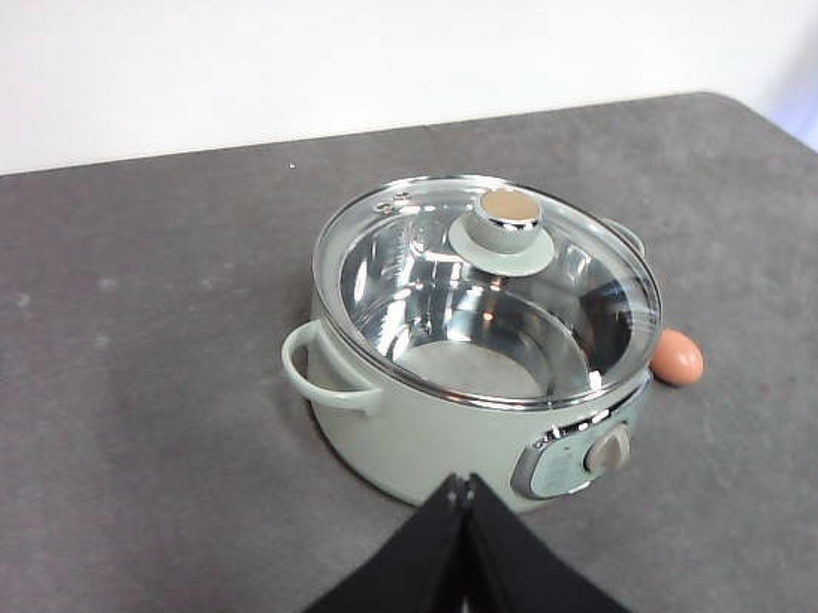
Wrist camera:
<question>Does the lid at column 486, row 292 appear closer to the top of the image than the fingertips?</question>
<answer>Yes.</answer>
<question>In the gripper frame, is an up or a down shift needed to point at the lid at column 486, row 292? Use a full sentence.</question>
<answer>In the gripper's frame, the vertical direction toward the lid at column 486, row 292 is down.</answer>
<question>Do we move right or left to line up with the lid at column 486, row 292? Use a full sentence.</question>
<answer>Measured against the claw, the lid at column 486, row 292 lies right.</answer>
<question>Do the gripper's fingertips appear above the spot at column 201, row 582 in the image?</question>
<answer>Yes.</answer>
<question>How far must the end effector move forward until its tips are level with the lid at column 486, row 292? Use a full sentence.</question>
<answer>Projected onto the approach axis, the distance from the fingertips to the lid at column 486, row 292 comes to 17.3 inches.</answer>
